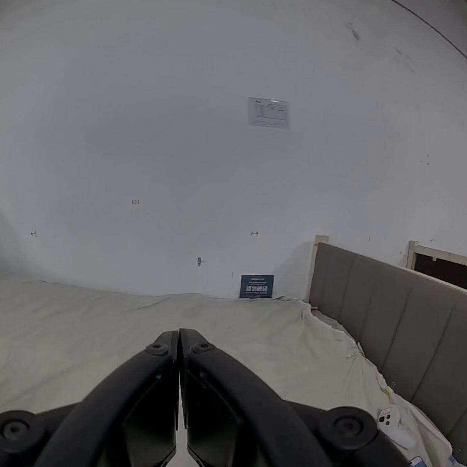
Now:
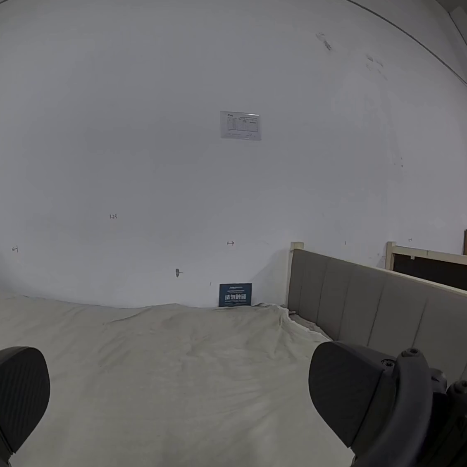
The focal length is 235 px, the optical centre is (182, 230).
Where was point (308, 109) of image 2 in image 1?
[336, 99]
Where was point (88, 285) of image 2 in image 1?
[108, 271]
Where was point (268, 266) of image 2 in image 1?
[291, 259]
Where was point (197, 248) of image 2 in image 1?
[220, 237]
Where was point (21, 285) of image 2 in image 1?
[39, 270]
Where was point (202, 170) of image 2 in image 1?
[227, 157]
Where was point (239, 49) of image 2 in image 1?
[266, 36]
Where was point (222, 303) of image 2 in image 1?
[243, 294]
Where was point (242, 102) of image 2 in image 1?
[270, 90]
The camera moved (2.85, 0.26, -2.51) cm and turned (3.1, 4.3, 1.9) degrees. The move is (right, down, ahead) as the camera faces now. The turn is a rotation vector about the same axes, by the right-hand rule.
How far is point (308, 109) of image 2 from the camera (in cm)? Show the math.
In image 1: (336, 99)
Lens distortion: too large to triangulate
Depth ≈ 116.4 cm
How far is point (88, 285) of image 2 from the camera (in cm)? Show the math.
In image 1: (108, 271)
Lens distortion: too large to triangulate
Depth ≈ 118.7 cm
